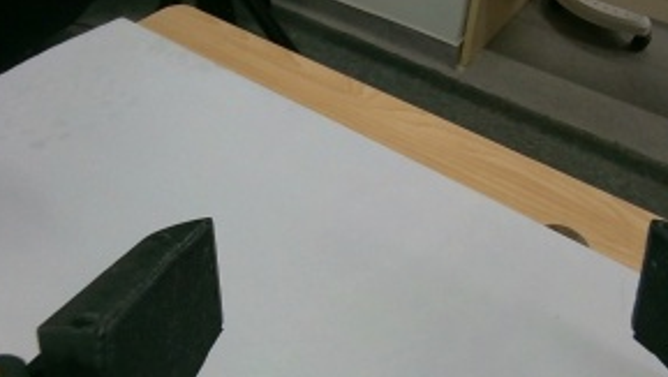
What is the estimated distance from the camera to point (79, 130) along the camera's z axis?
0.482 metres

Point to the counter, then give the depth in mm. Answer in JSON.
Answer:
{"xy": [449, 146], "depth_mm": 482}

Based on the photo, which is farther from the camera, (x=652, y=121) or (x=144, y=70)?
(x=652, y=121)

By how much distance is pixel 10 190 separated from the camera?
0.434m

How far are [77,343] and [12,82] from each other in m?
0.563

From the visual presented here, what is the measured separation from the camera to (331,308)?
0.349m

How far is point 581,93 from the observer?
1.477 m

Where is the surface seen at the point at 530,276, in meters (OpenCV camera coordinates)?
(0.147, 0.066, 0.360)

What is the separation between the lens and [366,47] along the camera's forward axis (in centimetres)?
167.0

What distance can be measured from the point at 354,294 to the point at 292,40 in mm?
1467

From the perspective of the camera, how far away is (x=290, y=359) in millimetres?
326

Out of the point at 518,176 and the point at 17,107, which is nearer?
the point at 518,176

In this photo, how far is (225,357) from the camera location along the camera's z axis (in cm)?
32.9

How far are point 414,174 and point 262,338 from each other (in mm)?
189

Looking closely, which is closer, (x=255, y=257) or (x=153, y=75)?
(x=255, y=257)

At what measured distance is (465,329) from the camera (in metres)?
0.334

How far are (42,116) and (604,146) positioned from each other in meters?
1.317

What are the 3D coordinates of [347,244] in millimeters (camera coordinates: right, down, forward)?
(12, 43, 386)
